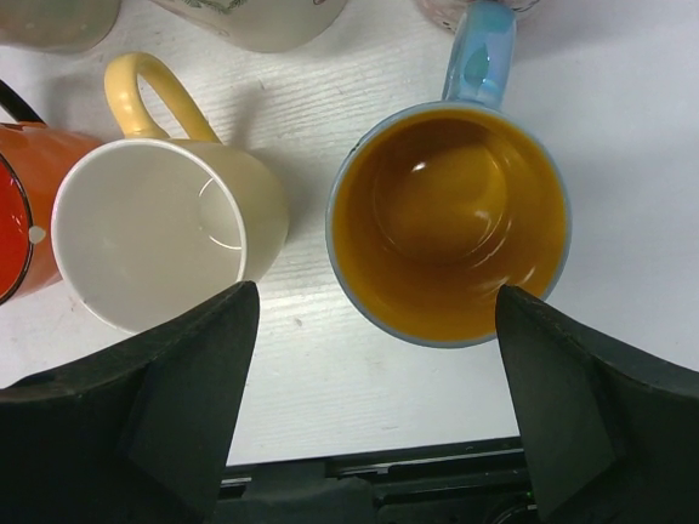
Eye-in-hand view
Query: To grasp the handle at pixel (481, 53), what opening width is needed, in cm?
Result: 2.1cm
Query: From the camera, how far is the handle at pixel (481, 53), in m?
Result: 0.166m
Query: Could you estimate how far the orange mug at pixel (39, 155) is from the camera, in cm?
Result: 22.0cm
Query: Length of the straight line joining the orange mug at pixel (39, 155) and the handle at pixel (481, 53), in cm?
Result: 20.3cm
